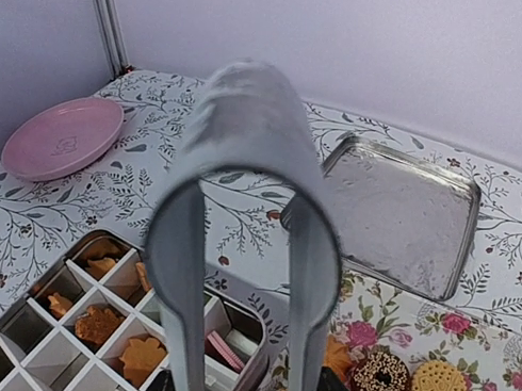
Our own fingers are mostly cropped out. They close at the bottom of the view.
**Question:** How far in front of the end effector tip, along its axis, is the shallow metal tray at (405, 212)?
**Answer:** 25.4 centimeters

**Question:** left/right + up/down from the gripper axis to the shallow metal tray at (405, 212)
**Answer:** Right by 17.5 centimeters and down by 7.8 centimeters

